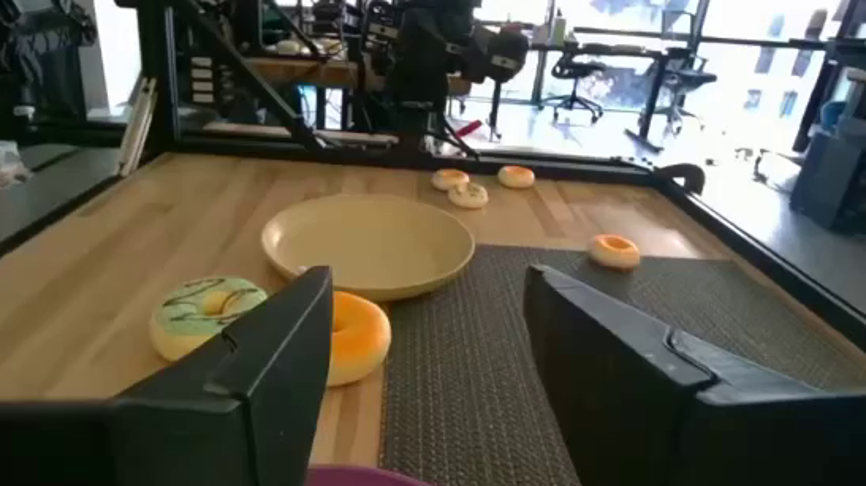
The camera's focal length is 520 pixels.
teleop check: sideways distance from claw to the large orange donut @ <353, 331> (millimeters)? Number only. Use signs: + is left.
35

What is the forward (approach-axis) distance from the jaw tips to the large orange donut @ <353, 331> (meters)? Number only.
0.198

